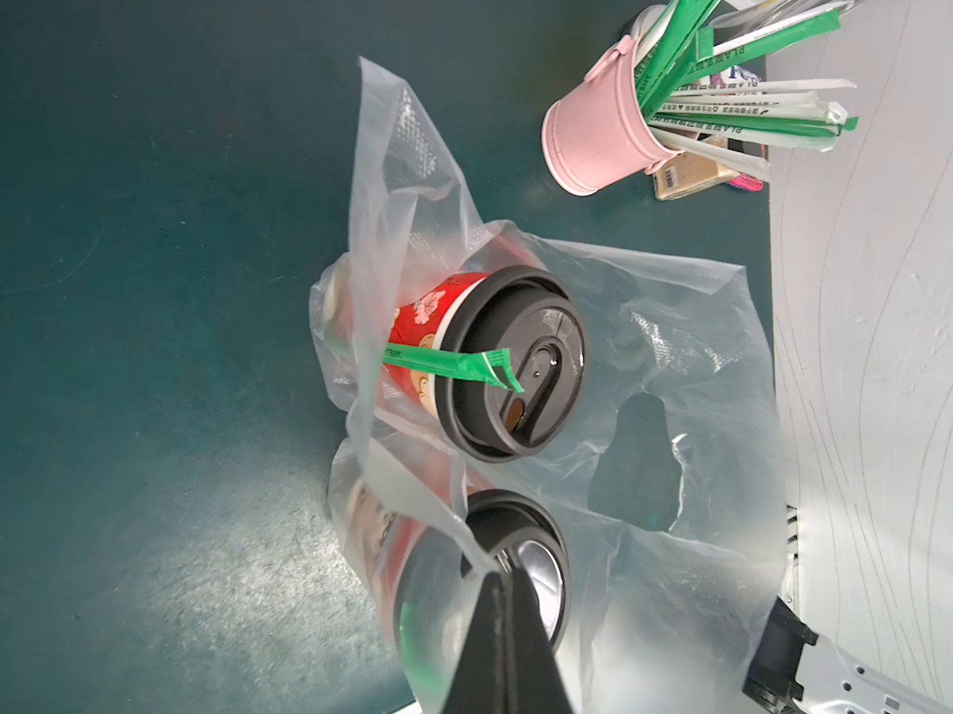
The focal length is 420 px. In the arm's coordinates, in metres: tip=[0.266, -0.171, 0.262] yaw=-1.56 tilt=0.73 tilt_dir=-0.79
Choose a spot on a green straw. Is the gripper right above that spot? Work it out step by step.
Green straw: pixel (474, 367)
Going straight down, the gripper lands at: (318, 444)
Error right in the image ~ 0.022 m
Error up in the image ~ 0.051 m
Image right, in the arm's axes = (cos(yaw), sin(yaw)) = (cos(-1.56), sin(-1.56)) = (0.011, -1.000)
Image up, in the arm's axes = (-sin(yaw), cos(yaw)) = (1.000, 0.011)
Move = error right * image right + error up * image up = 0.022 * (0.011, -1.000) + 0.051 * (1.000, 0.011) = (0.051, -0.021) m
Target = tip + move = (0.266, -0.171) + (0.051, -0.021) = (0.317, -0.192) m
Length of the move = sqrt(0.051**2 + (-0.021)**2) = 0.055 m
Lined up (within 0.02 m)? 0.055 >= 0.02, so no
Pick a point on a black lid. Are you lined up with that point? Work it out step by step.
Black lid: pixel (516, 313)
Going straight down, the gripper lands at: (318, 444)
Error right in the image ~ 0.043 m
Error up in the image ~ 0.071 m
Image right, in the arm's axes = (cos(yaw), sin(yaw)) = (cos(-1.56), sin(-1.56)) = (0.011, -1.000)
Image up, in the arm's axes = (-sin(yaw), cos(yaw)) = (1.000, 0.011)
Move = error right * image right + error up * image up = 0.043 * (0.011, -1.000) + 0.071 * (1.000, 0.011) = (0.071, -0.042) m
Target = tip + move = (0.266, -0.171) + (0.071, -0.042) = (0.337, -0.213) m
Length of the move = sqrt(0.071**2 + (-0.042)**2) = 0.082 m
Lined up (within 0.02 m)? 0.082 >= 0.02, so no
